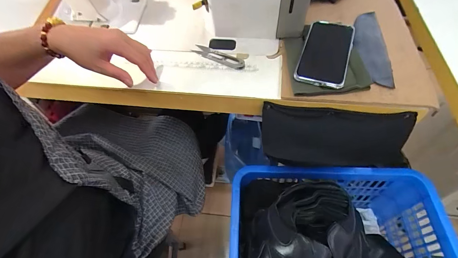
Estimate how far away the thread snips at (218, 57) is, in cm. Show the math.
Edge pixels: (192, 50), (243, 68)
Physical size: about 10.7 cm
Size in pixels = sqrt((243 - 192)^2 + (68 - 50)^2) = 54 px
Focal length: about 260 px
Distance = focal length * physical size / size in pixels = 260 * 10.7 / 54 = 51.5 cm
